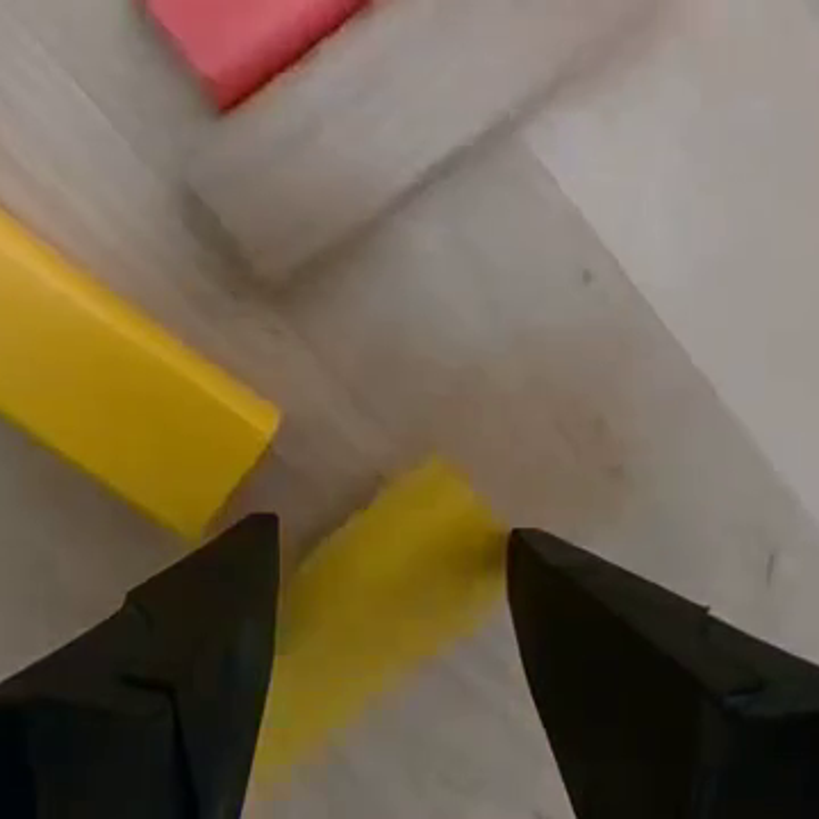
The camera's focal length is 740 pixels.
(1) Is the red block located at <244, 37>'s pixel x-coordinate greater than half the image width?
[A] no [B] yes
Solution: [A]
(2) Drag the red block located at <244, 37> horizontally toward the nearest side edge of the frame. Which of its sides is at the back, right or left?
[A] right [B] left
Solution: [A]
